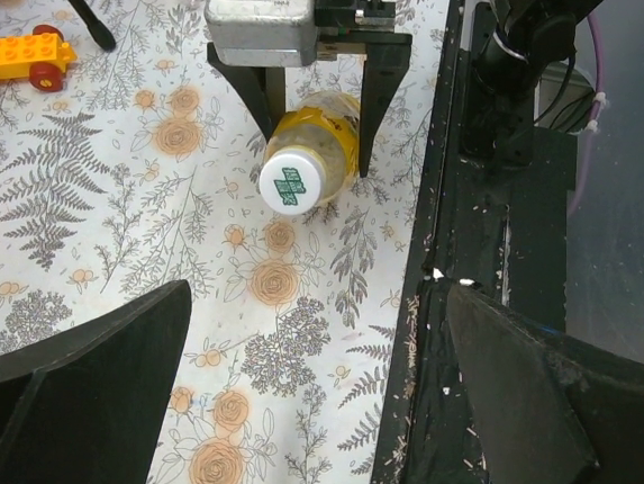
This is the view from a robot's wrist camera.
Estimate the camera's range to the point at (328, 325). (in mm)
364
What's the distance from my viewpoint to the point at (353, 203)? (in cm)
40
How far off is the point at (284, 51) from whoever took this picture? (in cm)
17
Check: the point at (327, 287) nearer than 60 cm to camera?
Yes.
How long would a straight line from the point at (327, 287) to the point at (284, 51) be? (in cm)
23
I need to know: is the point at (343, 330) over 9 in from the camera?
Yes.
